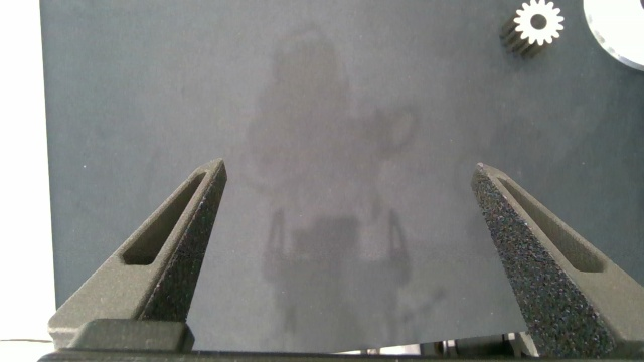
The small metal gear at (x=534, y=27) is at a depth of 29.0cm.
